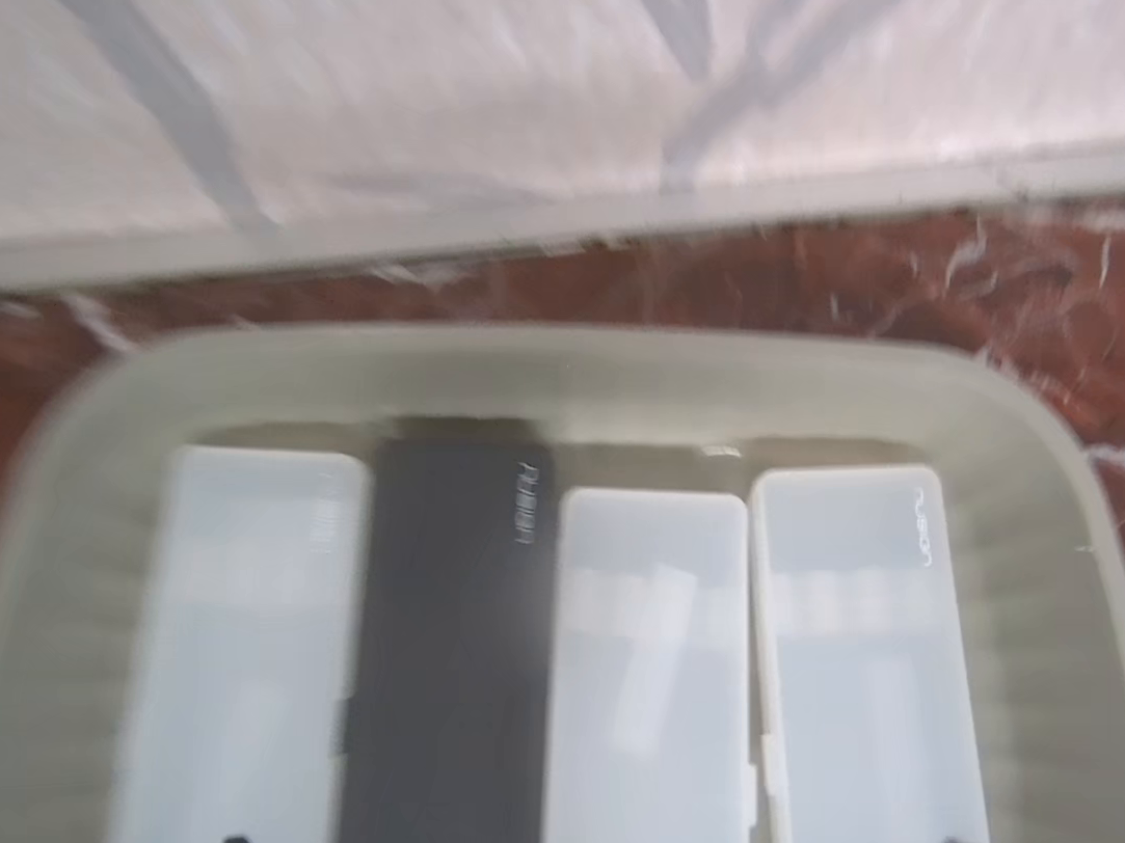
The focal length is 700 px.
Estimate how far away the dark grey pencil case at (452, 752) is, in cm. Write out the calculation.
Physical span ≈ 7.0 cm
Edge pixels: (342, 743), (545, 760)
Span in pixels = √((545 - 342)² + (760 - 743)²) = 204 px
Distance from the camera = focal length · physical span / span in pixels = 700 · 7.0 / 204 = 24.0 cm
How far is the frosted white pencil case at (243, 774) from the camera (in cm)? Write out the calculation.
Physical span ≈ 7.6 cm
Edge pixels: (117, 761), (340, 785)
Span in pixels = √((340 - 117)² + (785 - 761)²) = 224 px
Distance from the camera = focal length · physical span / span in pixels = 700 · 7.6 / 224 = 23.8 cm
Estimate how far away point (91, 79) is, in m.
0.254
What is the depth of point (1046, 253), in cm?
30.7
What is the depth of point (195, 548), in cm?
25.0
